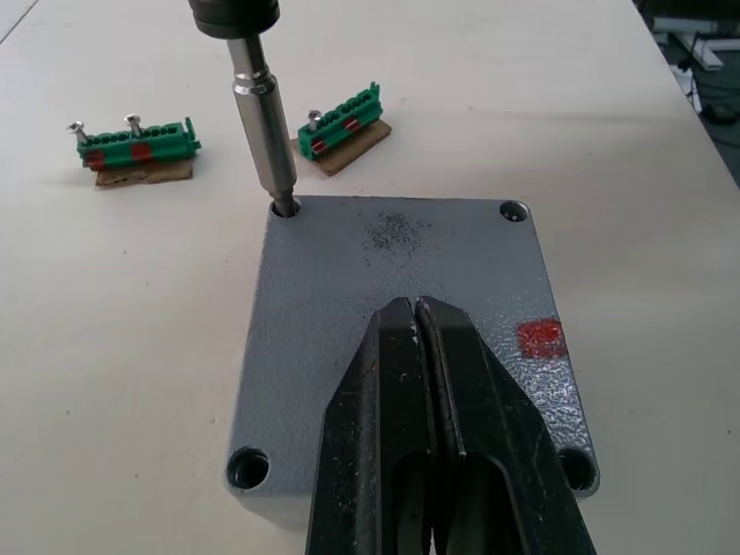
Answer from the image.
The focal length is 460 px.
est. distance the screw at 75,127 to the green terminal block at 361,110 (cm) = 12.2
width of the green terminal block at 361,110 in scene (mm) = 13
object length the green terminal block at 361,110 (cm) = 4.4
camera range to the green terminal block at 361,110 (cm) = 20.8
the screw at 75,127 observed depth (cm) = 18.9
